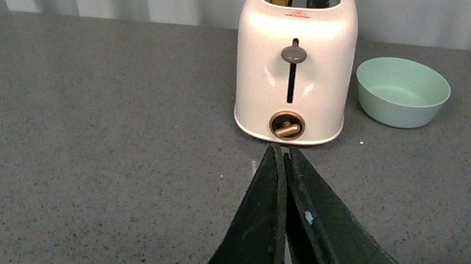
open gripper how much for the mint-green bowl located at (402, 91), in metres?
0.111 metres
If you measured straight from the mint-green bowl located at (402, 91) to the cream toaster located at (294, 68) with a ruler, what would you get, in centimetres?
That's roughly 25.9 centimetres.
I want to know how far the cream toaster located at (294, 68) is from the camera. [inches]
The cream toaster located at (294, 68) sits about 14.7 inches away.
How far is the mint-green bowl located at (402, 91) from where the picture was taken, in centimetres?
It's 55.8 centimetres away.
